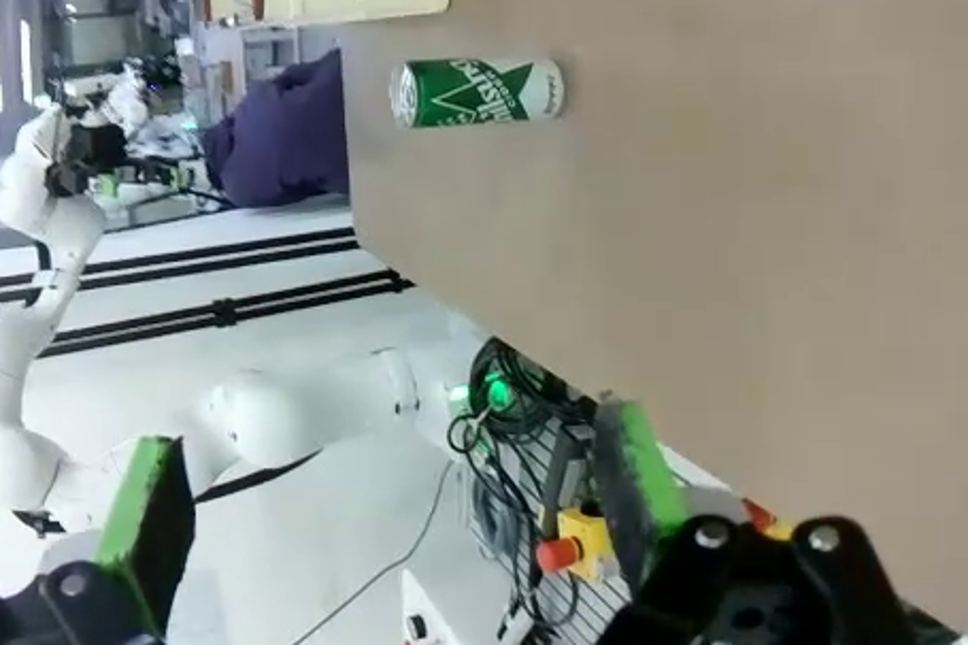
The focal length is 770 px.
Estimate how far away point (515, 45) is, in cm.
66.7
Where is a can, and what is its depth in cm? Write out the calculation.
Pixel: (475, 92)
Endpoints: (476, 59), (479, 123)
Span in pixels = √((479 − 476)² + (123 − 59)²) = 64 px
Real span ≈ 4.9 cm
Distance = focal length × real span / span in pixels = 770 × 4.9 / 64 = 59.0 cm
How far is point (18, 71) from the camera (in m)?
6.321
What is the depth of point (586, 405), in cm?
87.6
